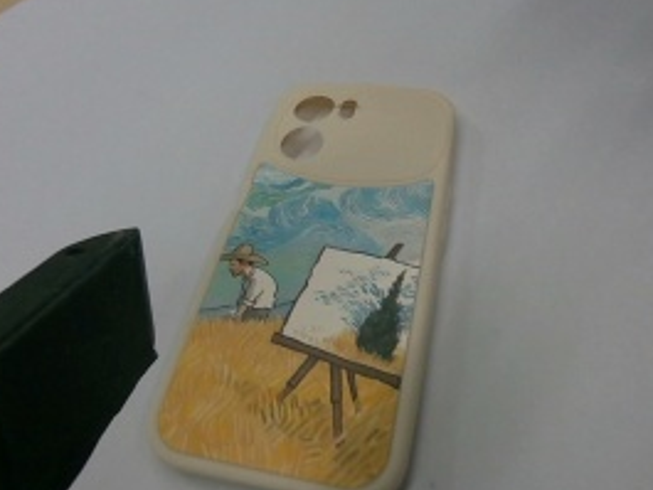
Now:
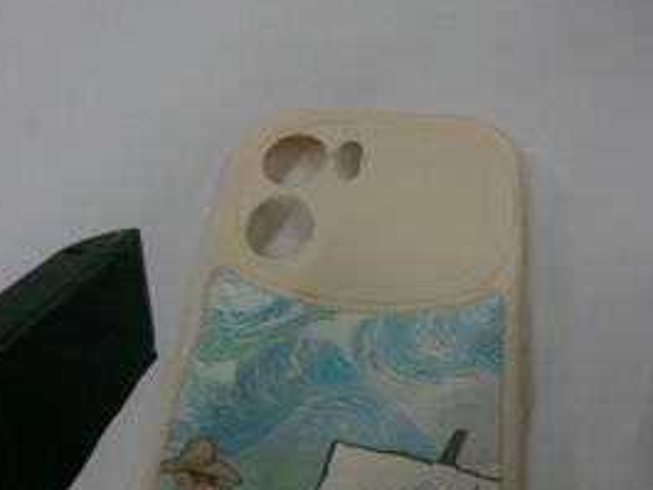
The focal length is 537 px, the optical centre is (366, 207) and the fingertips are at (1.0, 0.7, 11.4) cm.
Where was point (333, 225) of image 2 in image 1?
[336, 142]
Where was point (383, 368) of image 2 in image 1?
[357, 212]
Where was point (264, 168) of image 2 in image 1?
[295, 113]
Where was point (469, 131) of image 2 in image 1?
[425, 96]
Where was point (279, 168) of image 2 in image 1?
[304, 116]
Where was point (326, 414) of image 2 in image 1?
[321, 233]
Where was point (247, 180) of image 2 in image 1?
[283, 119]
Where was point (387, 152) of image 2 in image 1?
[372, 105]
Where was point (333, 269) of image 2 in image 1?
[333, 164]
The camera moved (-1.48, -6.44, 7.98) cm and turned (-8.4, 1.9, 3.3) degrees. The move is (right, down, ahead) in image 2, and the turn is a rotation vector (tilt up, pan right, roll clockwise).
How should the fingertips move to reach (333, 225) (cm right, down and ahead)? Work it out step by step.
Same point in image 1: (336, 142)
Lens distortion: small
Corrected for the turn = (336, 142) rotated by (8.4, -1.9, -3.3) degrees = (311, 62)
Shift in y = 62 − 225 = -163 px
Pixels from centre = 62 − 207 = -145 px
Depth = (focal length × move down − pixels from centre × move ahead) ÷ shift = (537 × (-6.44) − (-145) × 7.98) ÷ (-163) = (-3458.28 − (-1157.1)) ÷ (-163) = -2301.18 ÷ (-163) = 14.1 cm
Right of the camera = (x − centre x) × depth ÷ focal length = (333 − 366) × 14.1 ÷ 537 = -0.9 cm
Down from the camera = (y − centre y) × depth ÷ focal length = (225 − 207) × 14.1 ÷ 537 = 0.5 cm
Offset = (right, down, depth) − fingertips = (-0.9, 0.5, 14.1) − (1.0, 0.7, 11.4) = (-1.9, -0.2, 2.7) cm
Between the fingers? no
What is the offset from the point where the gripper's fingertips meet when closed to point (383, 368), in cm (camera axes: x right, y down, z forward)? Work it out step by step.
Same point in image 1: (357, 212)
Lens distortion: small
Corrected for the turn = (357, 212) rotated by (8.4, -1.9, -3.3) degrees = (337, 134)
Shift in y = 134 − 368 = -234 px
Pixels from centre = 134 − 207 = -73 px
Depth = (focal length × move down − pixels from centre × move ahead) ÷ shift = (537 × (-6.44) − (-73) × 7.98) ÷ (-234) = (-3458.28 − (-582.54)) ÷ (-234) = -2875.74 ÷ (-234) = 12.3 cm
Right of the camera = (x − centre x) × depth ÷ focal length = (383 − 366) × 12.3 ÷ 537 = 0.4 cm
Down from the camera = (y − centre y) × depth ÷ focal length = (368 − 207) × 12.3 ÷ 537 = 3.7 cm
Offset = (right, down, depth) − fingertips = (0.4, 3.7, 12.3) − (1.0, 0.7, 11.4) = (-0.6, 3.0, 0.9) cm
Between the fingers? no
